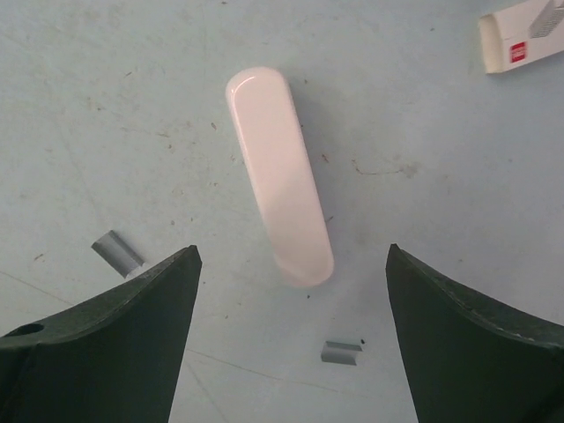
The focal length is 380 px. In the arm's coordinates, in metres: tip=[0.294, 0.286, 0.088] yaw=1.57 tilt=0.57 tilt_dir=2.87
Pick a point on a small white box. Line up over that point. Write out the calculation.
Small white box: at (540, 26)
Where the gripper would land: (280, 224)
Error right in the image: about 0.133 m
Error up in the image: about 0.090 m
Image right, in the arm's axes = (cos(yaw), sin(yaw)) = (cos(1.57), sin(1.57)) = (0.001, 1.000)
Image up, in the arm's axes = (-sin(yaw), cos(yaw)) = (-1.000, 0.001)
Move = error right * image right + error up * image up = 0.133 * (0.001, 1.000) + 0.090 * (-1.000, 0.001) = (-0.090, 0.133) m
New position = tip + move = (0.294, 0.286) + (-0.090, 0.133) = (0.204, 0.419) m
Length of the move = sqrt((-0.090)^2 + 0.133^2) = 0.161 m
Lined up before the move (within 0.02 m)? 0.161 >= 0.02, so no
